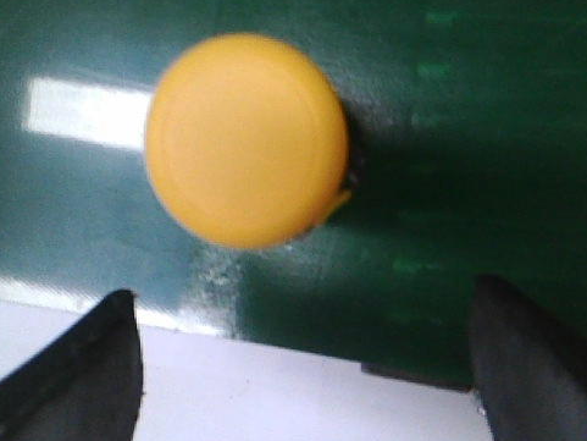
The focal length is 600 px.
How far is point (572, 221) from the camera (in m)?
0.175
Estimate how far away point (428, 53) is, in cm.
17.9
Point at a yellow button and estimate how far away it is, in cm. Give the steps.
Position in the image: (247, 142)
Edge pixels: (246, 34), (246, 247)
Size in the image = 247 - 34 = 213 px
Actual size: about 3.8 cm
Depth = focal length * actual size / size in the image = 600 * 3.8 / 213 = 10.7 cm
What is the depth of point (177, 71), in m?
0.107
